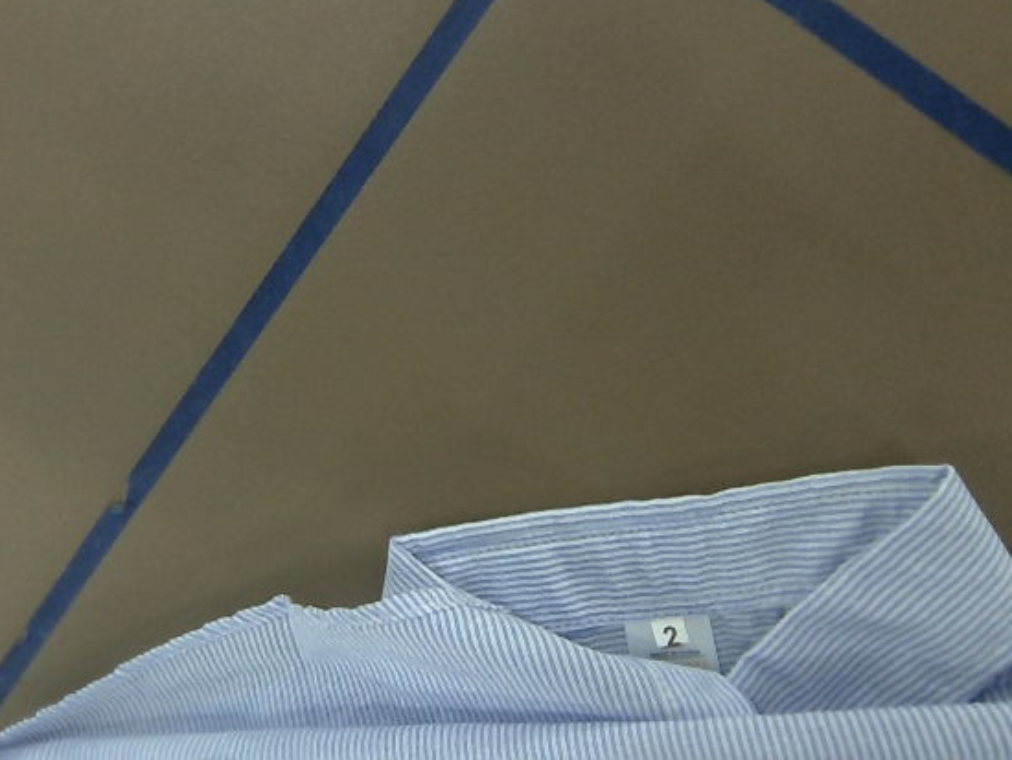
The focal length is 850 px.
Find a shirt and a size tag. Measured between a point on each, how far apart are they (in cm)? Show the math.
Shirt: at (851, 593), depth ≈ 24.5 cm
Size tag: at (674, 639), depth ≈ 26.2 cm
Offset across the image ≈ 5.0 cm
Depth offset = 26.2 - 24.5 = 1.7 cm
Total distance = sqrt(offset across the image^2 + depth offset^2) = sqrt(5.0^2 + 1.7^2) = 5.3 cm
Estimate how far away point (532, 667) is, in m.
0.27
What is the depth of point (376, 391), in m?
0.28
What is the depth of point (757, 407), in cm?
25.1
